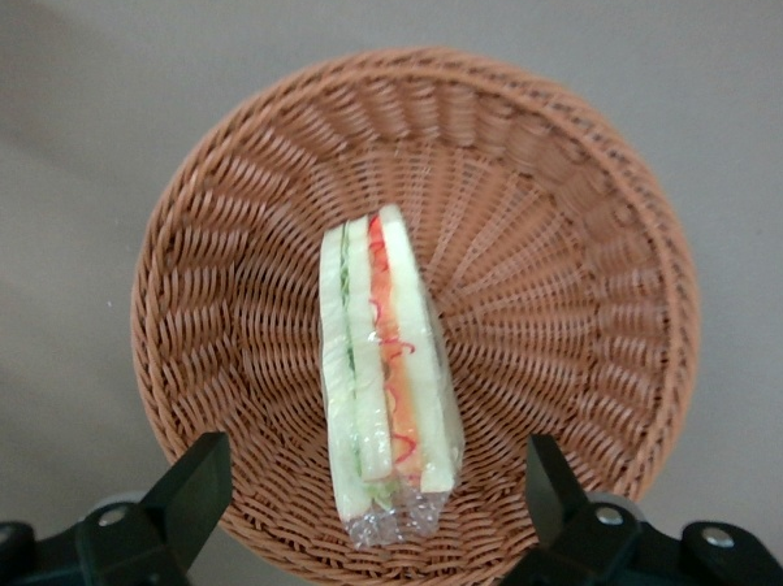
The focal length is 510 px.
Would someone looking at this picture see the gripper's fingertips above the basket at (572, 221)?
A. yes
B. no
B
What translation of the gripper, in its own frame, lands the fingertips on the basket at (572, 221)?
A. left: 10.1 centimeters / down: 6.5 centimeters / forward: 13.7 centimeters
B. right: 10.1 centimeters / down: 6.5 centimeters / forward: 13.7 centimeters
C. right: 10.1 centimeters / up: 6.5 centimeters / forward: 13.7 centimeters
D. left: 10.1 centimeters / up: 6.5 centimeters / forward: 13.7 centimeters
C
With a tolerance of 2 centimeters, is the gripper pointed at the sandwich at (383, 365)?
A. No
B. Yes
B
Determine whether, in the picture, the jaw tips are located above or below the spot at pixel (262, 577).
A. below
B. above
B
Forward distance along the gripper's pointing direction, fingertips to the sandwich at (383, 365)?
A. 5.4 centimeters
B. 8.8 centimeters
A
